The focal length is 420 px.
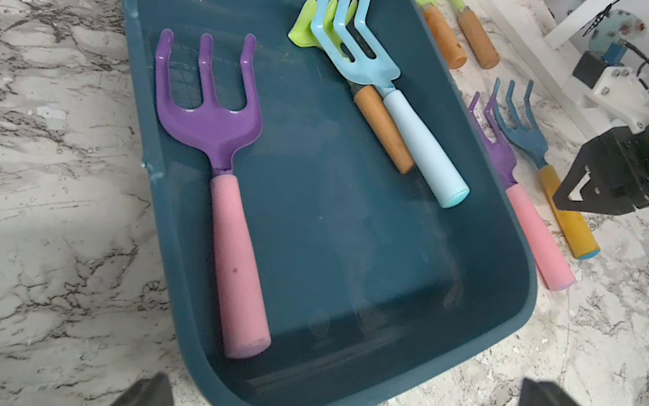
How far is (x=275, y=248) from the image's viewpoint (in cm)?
28.6

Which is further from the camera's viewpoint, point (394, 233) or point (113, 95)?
point (394, 233)

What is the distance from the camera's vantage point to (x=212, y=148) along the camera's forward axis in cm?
28.1

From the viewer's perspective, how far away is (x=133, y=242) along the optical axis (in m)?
0.25

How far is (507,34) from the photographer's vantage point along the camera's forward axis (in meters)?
0.59

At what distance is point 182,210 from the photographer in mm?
265

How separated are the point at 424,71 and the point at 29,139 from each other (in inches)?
11.57

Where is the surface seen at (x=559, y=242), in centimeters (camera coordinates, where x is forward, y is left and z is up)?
(44.9, -25.5, -3.8)

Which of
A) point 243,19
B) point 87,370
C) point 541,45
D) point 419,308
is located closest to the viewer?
point 87,370

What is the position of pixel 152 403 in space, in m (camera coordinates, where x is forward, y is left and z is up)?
(0.095, 0.036, -0.039)

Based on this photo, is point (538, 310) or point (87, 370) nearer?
point (87, 370)

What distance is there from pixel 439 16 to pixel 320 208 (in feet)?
1.02

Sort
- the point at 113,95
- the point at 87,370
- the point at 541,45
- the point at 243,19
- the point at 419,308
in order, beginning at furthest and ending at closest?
the point at 541,45 → the point at 243,19 → the point at 419,308 → the point at 113,95 → the point at 87,370

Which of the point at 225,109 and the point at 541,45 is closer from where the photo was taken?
the point at 225,109

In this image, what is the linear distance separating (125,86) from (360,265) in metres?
0.20

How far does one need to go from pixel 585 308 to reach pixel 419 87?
10.59 inches

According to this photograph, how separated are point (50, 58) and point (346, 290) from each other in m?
0.24

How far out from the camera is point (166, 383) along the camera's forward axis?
0.10 meters

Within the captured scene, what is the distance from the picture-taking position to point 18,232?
0.23m

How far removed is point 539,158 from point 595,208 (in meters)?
0.12

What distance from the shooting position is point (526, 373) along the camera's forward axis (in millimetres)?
352

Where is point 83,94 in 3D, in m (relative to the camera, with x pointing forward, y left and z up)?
(0.270, 0.153, 0.066)

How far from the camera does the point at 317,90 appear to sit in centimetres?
36.1
